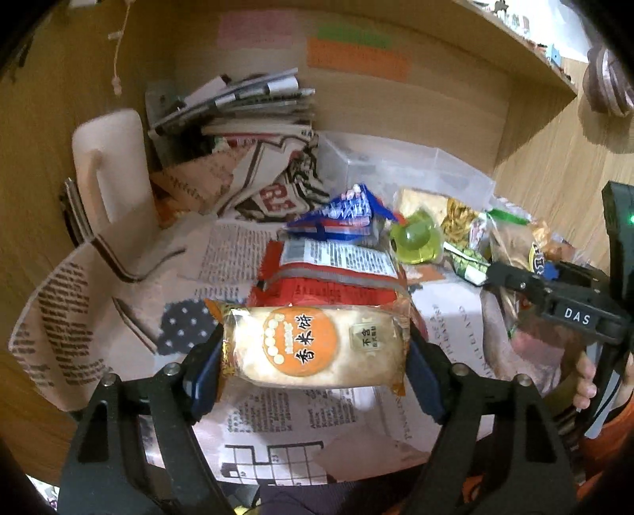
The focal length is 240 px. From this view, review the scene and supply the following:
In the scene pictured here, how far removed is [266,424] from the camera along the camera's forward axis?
0.105 metres

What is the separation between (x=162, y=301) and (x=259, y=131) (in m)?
0.299

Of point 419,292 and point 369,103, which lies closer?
point 419,292

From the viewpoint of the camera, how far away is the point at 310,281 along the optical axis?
0.469ft

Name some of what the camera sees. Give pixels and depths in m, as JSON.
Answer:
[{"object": "blue packet", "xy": [341, 216], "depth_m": 0.204}, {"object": "red packet", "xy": [329, 285], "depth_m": 0.143}, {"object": "rice cracker packet", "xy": [317, 346], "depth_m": 0.086}]

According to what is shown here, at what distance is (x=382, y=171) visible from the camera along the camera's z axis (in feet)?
0.821

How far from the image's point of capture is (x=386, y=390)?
0.416 ft

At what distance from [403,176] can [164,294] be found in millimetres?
265

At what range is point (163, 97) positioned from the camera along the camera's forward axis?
0.949 ft

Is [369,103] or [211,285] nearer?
[211,285]

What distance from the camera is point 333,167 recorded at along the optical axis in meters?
0.292

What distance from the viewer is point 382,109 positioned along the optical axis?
0.422m

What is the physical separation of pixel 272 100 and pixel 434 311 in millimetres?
340

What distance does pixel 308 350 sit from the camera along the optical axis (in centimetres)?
8.5

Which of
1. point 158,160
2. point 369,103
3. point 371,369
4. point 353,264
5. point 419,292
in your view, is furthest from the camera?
point 369,103

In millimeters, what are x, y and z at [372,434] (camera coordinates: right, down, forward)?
(30, 98, 106)

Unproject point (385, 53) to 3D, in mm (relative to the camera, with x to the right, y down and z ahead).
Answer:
(133, -400, 344)

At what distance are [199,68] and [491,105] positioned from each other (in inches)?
26.10
